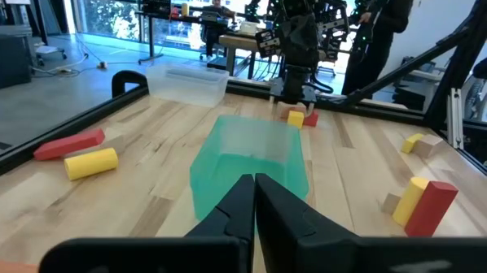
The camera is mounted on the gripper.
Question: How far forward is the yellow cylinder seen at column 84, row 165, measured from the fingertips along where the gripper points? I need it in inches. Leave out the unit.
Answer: 8.3

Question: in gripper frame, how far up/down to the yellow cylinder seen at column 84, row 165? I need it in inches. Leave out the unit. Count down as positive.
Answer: 3.6

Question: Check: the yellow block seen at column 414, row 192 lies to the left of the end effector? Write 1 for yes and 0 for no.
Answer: 0

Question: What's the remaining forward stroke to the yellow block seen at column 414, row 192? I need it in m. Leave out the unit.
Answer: 0.178

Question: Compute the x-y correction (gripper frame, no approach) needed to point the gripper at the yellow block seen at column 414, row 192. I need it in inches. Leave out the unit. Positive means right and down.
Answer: [8.4, 4.4]

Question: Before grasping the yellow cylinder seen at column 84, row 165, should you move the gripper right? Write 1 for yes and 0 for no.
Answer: 0

